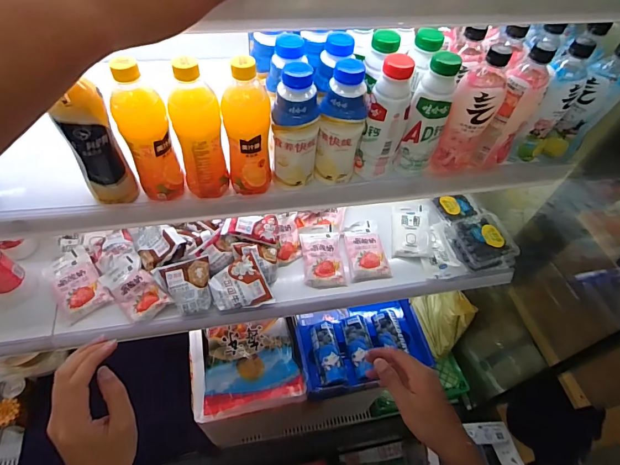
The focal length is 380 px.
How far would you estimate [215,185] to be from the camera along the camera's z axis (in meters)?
0.564

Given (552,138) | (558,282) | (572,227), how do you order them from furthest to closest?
1. (572,227)
2. (558,282)
3. (552,138)

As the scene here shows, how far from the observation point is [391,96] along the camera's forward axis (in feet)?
1.661

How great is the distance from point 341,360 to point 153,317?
1.313ft

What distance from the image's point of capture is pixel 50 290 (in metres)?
0.789

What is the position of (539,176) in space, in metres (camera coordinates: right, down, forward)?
(0.415, -0.101, 0.694)

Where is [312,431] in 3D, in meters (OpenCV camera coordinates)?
(0.007, 0.536, 1.036)

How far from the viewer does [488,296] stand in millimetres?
1046

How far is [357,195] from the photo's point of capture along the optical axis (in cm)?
71.3

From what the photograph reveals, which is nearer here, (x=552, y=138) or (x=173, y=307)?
(x=552, y=138)

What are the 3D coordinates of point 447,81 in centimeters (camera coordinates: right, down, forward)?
(18.5, -20.2, 51.4)

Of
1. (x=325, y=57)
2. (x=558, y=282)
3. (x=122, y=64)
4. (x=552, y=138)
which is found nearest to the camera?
(x=122, y=64)

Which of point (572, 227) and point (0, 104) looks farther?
point (572, 227)

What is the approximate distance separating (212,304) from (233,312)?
0.044m

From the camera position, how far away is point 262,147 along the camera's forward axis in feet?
1.738

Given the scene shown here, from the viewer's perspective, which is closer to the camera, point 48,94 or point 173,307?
point 48,94

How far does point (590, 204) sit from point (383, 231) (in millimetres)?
592

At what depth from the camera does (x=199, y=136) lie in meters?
0.488

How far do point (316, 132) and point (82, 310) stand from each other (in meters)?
0.567

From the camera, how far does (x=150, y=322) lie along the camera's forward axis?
0.744m

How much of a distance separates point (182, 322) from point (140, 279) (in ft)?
0.399

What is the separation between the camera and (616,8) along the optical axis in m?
0.541

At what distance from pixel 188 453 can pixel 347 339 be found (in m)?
0.537
